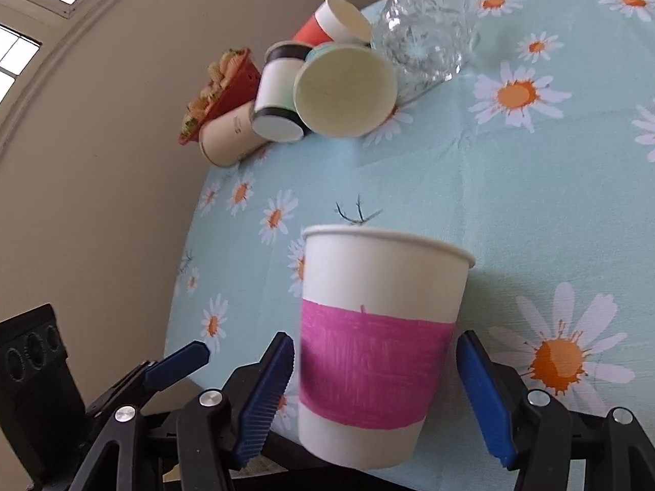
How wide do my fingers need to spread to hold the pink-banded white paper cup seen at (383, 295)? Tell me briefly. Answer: About 5.5 cm, judging by the image.
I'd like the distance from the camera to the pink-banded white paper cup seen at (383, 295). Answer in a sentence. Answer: The depth is 10.2 cm.
